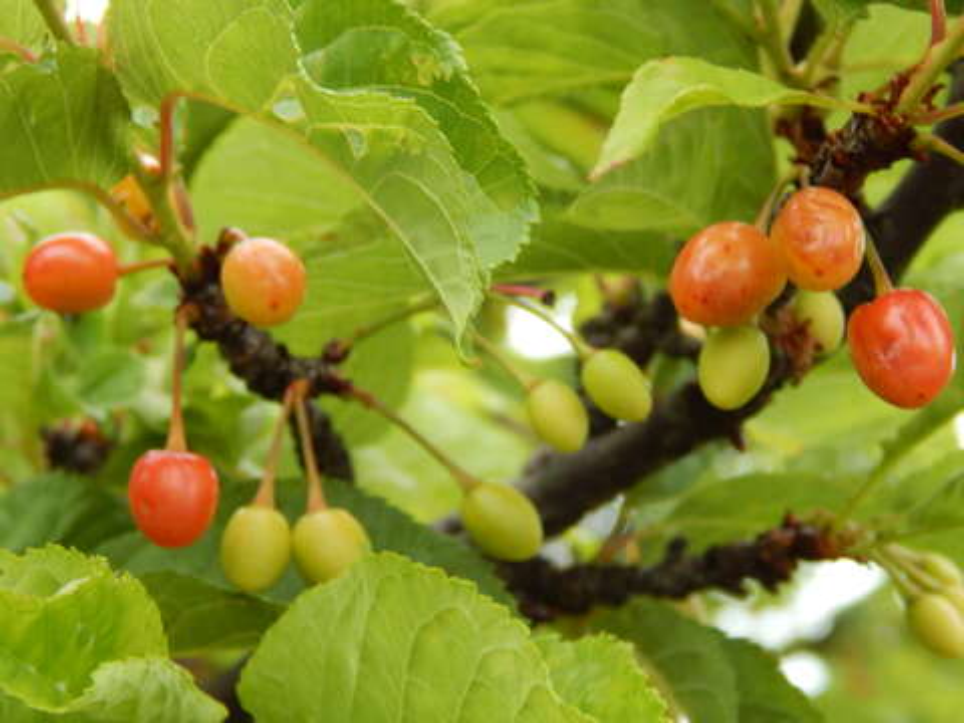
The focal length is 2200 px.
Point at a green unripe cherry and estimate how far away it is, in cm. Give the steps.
Pixel: (734, 366)
Edges: (715, 406), (750, 326)
Apparent size = √((750 − 715)² + (406 − 326)²) = 87 px
Real size ≈ 1.3 cm
Depth = focal length × real size / apparent size = 2200 × 1.3 / 87 = 32.9 cm
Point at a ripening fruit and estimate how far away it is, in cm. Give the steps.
Pixel: (902, 346)
Edges: (884, 294), (922, 404)
Apparent size = √((922 − 884)² + (404 − 294)²) = 116 px
Real size ≈ 1.7 cm
Depth = focal length × real size / apparent size = 2200 × 1.7 / 116 = 32.2 cm
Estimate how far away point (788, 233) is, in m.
0.312
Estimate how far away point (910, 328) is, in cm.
31.5
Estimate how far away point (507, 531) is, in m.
0.373
